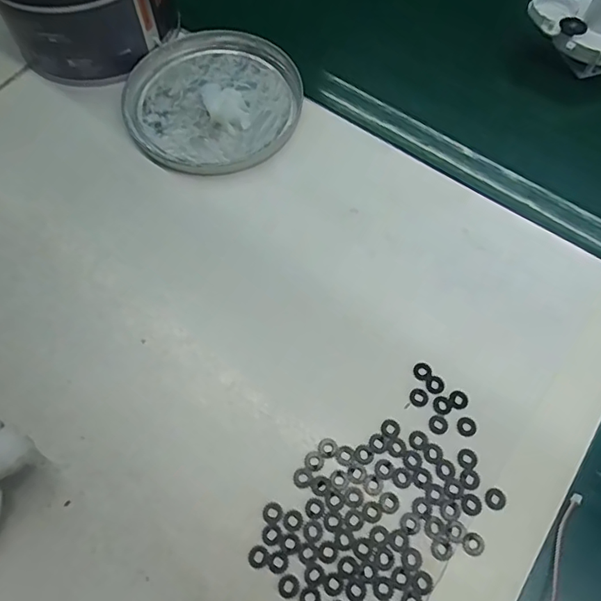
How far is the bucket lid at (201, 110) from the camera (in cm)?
37.9
